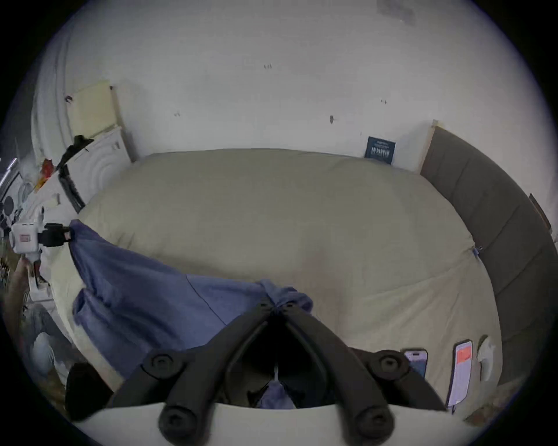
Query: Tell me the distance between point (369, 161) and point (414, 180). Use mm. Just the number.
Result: 259
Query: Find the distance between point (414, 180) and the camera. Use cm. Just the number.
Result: 61.6
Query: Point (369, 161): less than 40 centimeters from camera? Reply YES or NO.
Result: NO
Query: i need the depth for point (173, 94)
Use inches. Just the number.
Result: 27.7
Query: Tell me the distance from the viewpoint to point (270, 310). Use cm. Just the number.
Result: 8.4
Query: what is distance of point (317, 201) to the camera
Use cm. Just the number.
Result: 48.7
